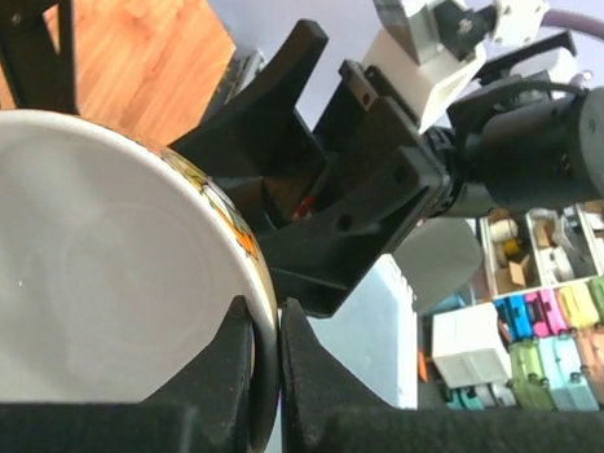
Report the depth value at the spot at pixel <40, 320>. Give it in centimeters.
17.1 cm
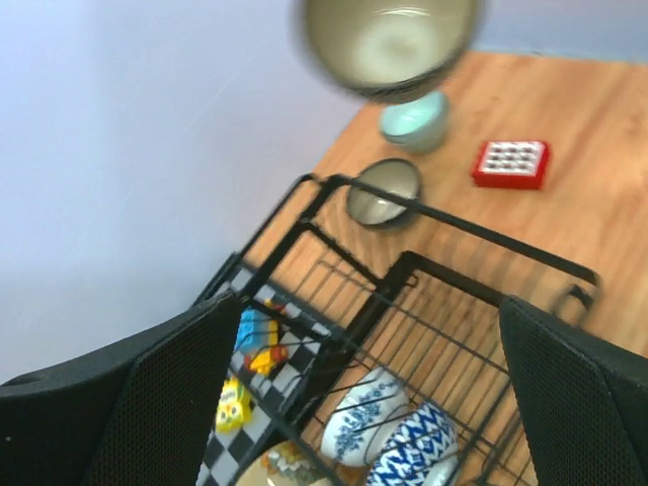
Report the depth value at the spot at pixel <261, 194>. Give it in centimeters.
83.6 cm
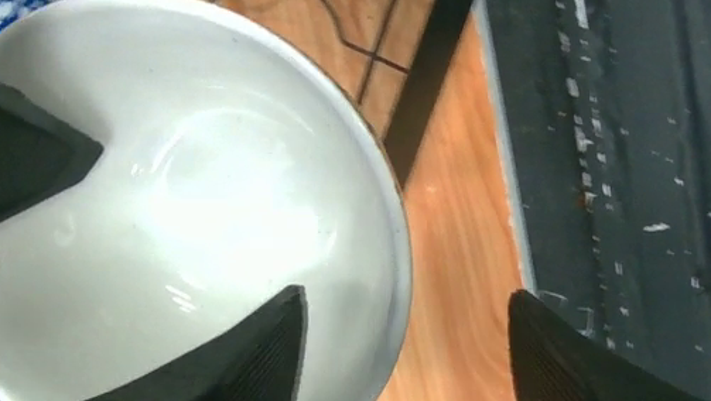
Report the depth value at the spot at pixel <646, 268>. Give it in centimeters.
26.2 cm
